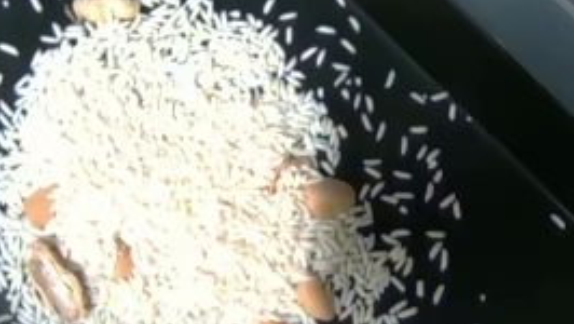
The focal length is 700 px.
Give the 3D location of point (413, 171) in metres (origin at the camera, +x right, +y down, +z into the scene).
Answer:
(0.044, 0.003, 0.239)

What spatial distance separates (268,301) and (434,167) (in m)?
0.071

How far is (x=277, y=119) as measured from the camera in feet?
0.789

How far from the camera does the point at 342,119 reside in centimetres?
24.1

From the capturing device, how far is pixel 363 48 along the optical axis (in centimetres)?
24.5

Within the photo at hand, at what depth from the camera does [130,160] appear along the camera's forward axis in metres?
0.238

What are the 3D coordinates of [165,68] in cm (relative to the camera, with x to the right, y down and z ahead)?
(-3.9, -3.1, 24.3)

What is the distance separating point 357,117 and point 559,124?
0.069 m

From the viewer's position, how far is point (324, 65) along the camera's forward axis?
0.244m

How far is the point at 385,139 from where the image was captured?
241 mm

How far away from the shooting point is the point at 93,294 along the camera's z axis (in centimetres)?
23.2

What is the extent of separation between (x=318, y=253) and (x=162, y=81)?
77 mm

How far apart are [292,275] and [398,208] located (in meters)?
0.042

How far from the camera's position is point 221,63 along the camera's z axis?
0.799ft

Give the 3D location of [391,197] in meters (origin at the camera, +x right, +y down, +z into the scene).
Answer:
(0.036, 0.012, 0.238)

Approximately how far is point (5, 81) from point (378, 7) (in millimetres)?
125

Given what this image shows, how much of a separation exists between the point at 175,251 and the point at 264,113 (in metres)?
0.053

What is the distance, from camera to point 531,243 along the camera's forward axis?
0.236 m
